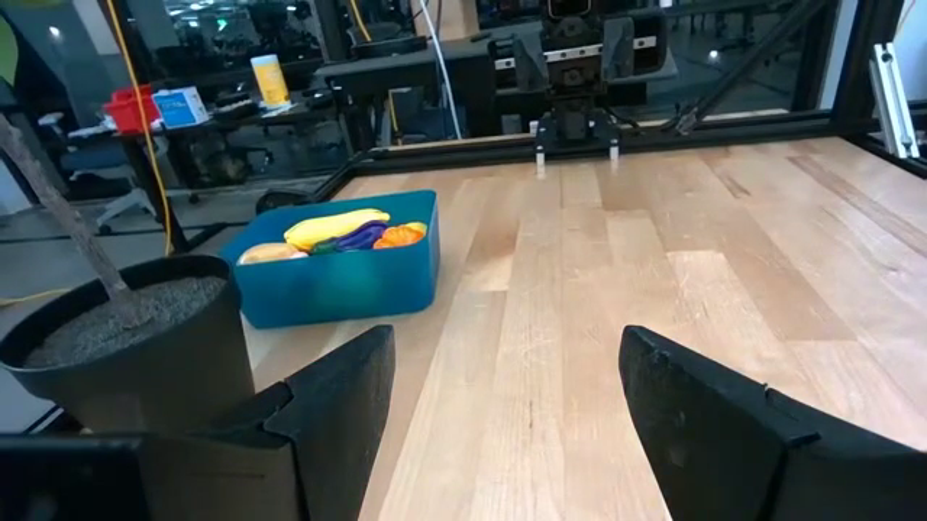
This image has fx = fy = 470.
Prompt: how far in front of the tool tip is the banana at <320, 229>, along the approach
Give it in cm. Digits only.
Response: 32.8

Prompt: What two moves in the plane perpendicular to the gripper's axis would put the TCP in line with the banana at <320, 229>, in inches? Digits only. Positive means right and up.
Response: -5.9, -2.5

